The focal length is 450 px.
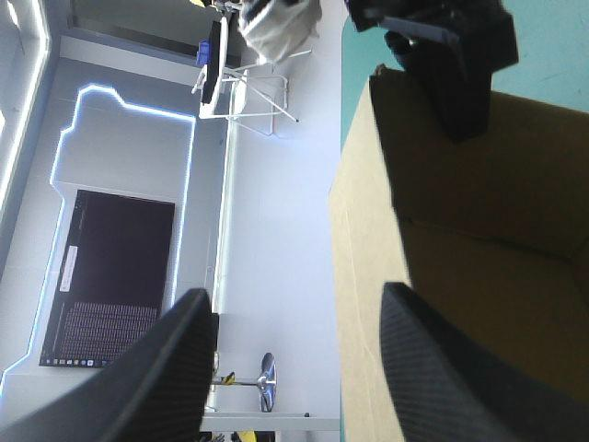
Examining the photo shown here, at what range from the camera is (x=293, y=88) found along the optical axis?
3759mm

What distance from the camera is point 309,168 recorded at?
10.341 feet

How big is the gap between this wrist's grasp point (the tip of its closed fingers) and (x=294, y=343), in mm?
2971

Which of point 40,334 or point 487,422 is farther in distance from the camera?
point 40,334

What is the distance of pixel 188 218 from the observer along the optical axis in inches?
196.36

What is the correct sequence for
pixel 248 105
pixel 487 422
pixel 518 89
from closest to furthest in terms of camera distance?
pixel 487 422
pixel 518 89
pixel 248 105

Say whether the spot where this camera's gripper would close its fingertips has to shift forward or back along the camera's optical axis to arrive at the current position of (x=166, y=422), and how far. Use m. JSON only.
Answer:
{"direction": "back", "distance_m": 0.038}

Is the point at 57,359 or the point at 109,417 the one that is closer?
the point at 109,417

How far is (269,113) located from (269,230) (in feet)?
3.407

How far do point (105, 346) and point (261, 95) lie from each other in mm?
2875

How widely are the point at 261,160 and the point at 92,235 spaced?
6.381 feet

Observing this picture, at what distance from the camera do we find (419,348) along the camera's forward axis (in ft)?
0.291

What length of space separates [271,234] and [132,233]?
1.872 metres

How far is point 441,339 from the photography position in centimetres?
8.7

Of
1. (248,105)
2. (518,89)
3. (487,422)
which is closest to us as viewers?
(487,422)

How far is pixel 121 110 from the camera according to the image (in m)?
4.958

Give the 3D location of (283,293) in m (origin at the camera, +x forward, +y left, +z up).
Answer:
(3.254, 0.049, -0.680)

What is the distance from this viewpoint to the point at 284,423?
80.70 inches

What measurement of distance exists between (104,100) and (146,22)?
0.959m

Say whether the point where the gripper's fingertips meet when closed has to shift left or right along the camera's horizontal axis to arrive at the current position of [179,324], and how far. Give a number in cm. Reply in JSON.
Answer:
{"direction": "left", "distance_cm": 2.5}

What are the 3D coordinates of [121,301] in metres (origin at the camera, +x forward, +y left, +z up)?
(4.635, 1.717, -1.046)

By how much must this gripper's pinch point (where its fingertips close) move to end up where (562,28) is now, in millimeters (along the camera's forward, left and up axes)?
(245, -214, 167)

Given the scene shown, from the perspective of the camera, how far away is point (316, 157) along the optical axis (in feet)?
10.096

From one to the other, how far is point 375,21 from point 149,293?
192.34 inches

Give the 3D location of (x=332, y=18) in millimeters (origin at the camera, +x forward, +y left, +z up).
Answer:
(3162, -290, 1242)

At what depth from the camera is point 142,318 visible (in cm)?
466.5
